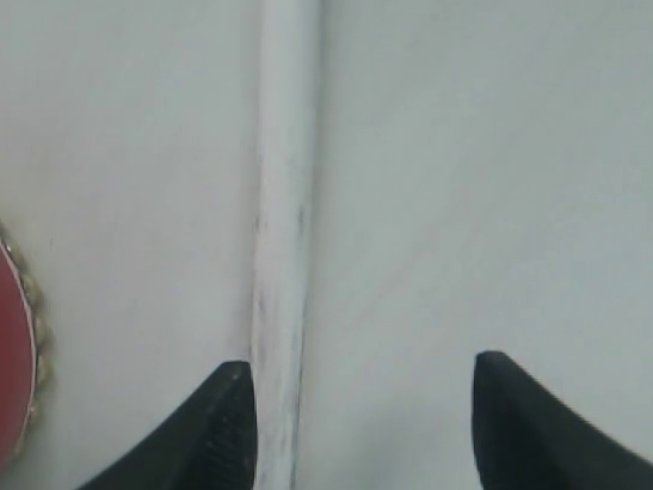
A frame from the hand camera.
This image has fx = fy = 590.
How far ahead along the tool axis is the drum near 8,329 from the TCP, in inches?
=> The approach-axis offset between the TCP and the drum near 8,329 is 1.3 in.
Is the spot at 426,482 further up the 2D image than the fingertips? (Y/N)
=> N.
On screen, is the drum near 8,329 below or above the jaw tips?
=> In the shot, the drum near 8,329 is above the jaw tips.
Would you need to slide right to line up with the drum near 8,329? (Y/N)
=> N.
